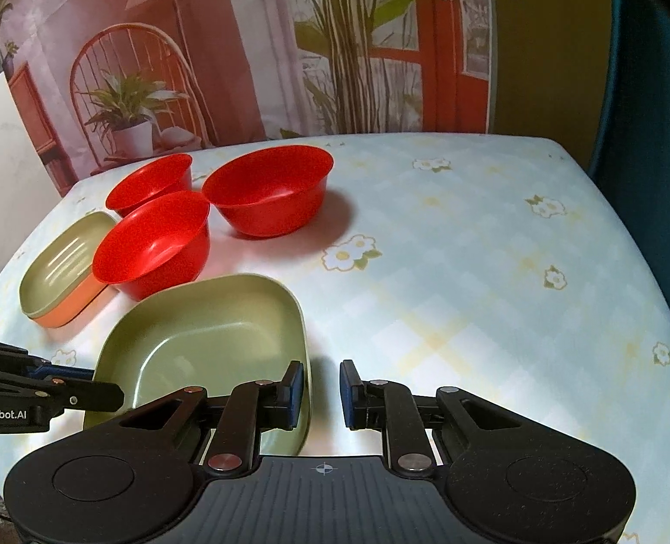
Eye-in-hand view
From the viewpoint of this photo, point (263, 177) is 32cm away.
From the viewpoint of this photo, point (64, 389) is 12cm away.
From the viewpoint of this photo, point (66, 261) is 30cm away.
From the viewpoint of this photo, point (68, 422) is 17cm away.
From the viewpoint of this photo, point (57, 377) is 13cm away.
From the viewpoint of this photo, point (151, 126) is 57cm away.
